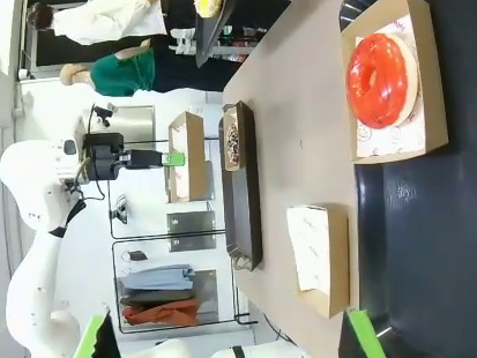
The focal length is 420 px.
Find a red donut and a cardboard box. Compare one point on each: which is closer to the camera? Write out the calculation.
Red donut: pixel (382, 68), depth ≈ 33.8 cm
Cardboard box: pixel (307, 218), depth ≈ 59.7 cm
Depths: 33.8 < 59.7
Closer: red donut
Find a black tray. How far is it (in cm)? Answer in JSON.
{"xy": [472, 229], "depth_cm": 28.8}
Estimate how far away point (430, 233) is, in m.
0.343
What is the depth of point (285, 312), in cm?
76.9
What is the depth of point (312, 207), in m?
0.565
